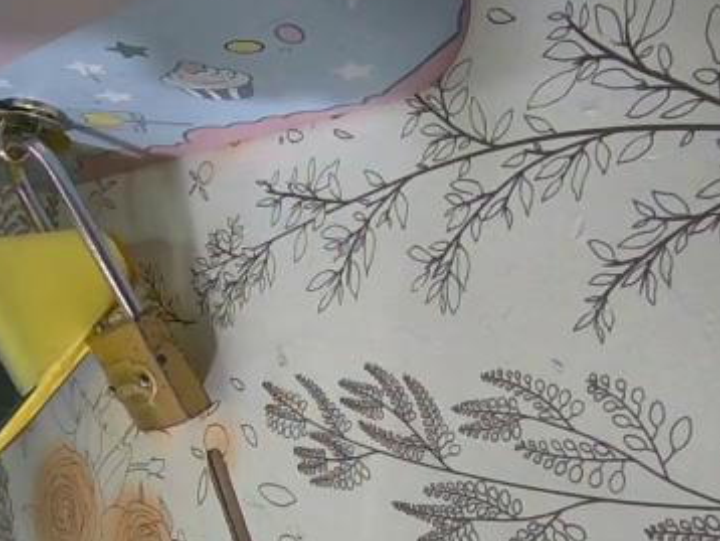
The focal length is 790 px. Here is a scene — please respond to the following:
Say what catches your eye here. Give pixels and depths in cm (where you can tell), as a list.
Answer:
- small brass padlock (157, 375): 16.8 cm
- thin dark metal key (242, 525)

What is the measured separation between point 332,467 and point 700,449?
68 mm

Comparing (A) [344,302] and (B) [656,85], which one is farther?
(A) [344,302]

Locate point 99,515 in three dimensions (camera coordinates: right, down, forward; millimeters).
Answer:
(-72, 68, 205)

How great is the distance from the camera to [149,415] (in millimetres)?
173

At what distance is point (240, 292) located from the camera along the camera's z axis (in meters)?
0.177

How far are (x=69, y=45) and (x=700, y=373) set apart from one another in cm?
10.4

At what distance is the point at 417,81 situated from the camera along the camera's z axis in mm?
148

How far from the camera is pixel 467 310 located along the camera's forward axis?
13.7 centimetres

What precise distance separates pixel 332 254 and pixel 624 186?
5.9cm

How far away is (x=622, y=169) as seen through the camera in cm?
12.3

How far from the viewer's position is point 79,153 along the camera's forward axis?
180mm

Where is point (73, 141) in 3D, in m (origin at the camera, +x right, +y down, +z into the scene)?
(-0.062, -0.028, 0.168)

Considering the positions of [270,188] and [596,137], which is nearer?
[596,137]

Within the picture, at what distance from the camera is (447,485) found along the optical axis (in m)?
0.135

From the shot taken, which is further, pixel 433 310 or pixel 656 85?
pixel 433 310

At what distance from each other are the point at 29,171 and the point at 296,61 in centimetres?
6.7

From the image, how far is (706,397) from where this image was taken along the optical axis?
4.33 inches
